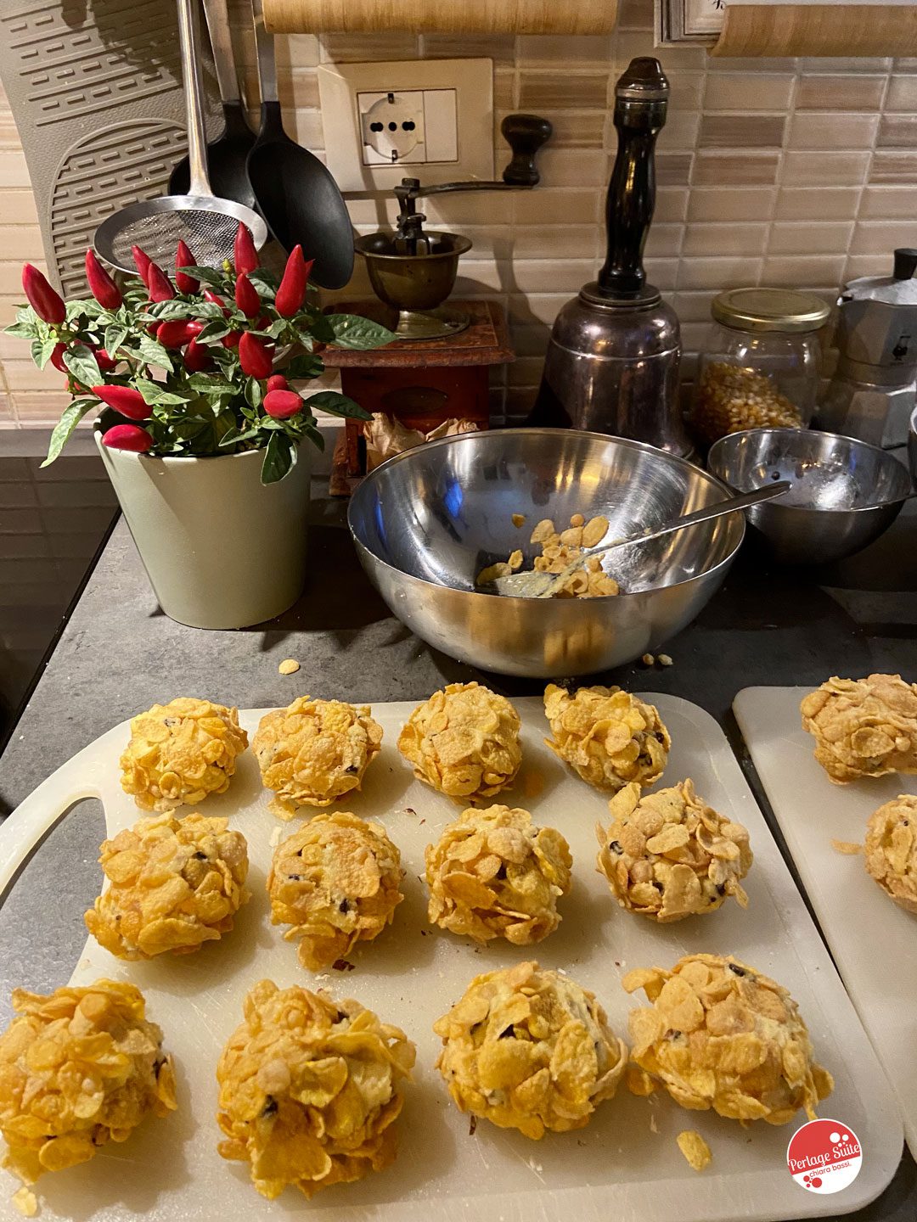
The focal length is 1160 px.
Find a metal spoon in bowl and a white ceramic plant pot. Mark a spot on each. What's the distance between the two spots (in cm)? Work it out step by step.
Metal spoon in bowl: pixel (558, 580), depth ≈ 63.8 cm
White ceramic plant pot: pixel (216, 533), depth ≈ 61.1 cm
Difference across the image ≈ 18.4 cm
Depth difference = 63.8 − 61.1 = 2.7 cm
Total distance = √(difference across the image² + depth difference²) = √(18.4² + 2.7²) = 18.6 cm
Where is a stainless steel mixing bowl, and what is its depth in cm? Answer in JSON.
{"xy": [477, 528], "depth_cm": 69.3}
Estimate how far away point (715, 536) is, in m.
0.636
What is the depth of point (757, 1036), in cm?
44.2
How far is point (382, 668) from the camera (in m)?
0.636
